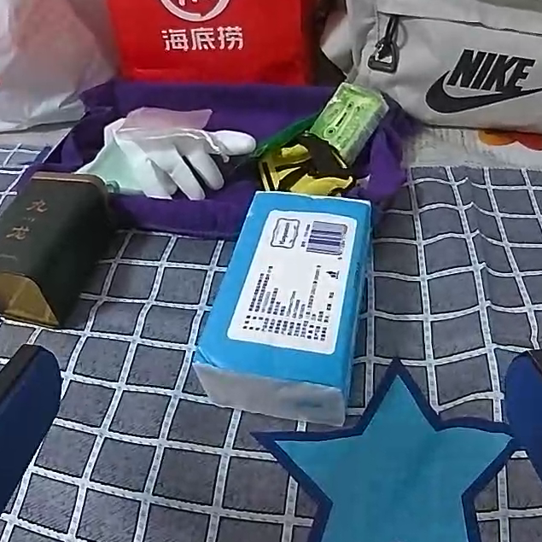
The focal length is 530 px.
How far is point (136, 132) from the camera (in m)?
0.46
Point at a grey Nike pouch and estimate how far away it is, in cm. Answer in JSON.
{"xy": [521, 49], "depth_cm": 49.9}
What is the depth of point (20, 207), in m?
0.40
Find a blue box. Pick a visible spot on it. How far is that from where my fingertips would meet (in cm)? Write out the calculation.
Where the fingertips would meet: pixel (288, 345), depth: about 12.9 cm
Blue box: pixel (275, 341), depth: about 29.9 cm
Ahead = object depth - fingertip depth = 29.9 - 12.9 = 17.0 cm
Right of the fingertips: about -0.7 cm
Down from the fingertips: about 4.6 cm
Distance = sqrt(ahead^2 + right^2 + down^2) = sqrt(17.0^2 + (-0.7)^2 + 4.6^2) = 17.6 cm
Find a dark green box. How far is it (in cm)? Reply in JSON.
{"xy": [33, 260], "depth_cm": 35.3}
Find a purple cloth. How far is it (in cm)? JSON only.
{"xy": [261, 110], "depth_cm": 59.2}
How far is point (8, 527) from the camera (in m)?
0.25
